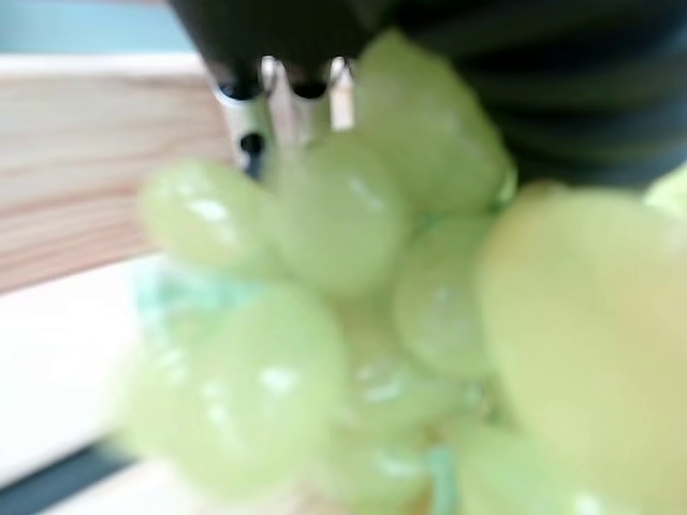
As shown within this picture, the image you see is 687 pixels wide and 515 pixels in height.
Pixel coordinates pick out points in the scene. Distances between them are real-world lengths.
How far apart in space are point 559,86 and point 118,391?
6.06 inches

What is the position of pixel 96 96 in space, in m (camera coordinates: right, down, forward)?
(-0.111, -0.079, 0.147)

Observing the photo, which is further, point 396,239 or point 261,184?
point 261,184

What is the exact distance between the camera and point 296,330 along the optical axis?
9.0 centimetres

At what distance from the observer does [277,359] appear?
0.089m

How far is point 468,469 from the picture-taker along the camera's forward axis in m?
0.084

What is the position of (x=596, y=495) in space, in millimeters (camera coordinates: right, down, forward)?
(48, 42, 65)

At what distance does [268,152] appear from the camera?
0.114 meters

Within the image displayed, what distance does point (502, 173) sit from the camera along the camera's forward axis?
0.230 ft

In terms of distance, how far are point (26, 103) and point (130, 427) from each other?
0.138 meters

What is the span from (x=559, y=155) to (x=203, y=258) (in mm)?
90

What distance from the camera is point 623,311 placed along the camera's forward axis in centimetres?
5.9

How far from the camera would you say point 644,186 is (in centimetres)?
6.7

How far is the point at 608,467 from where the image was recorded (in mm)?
61

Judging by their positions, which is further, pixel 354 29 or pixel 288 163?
pixel 288 163

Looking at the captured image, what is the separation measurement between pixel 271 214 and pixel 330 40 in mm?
41

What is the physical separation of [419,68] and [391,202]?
26 mm

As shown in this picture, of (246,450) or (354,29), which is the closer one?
(354,29)

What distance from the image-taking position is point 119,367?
124 millimetres

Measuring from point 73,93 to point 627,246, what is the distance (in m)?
0.201

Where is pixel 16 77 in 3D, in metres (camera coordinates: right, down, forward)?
(-0.133, -0.080, 0.131)
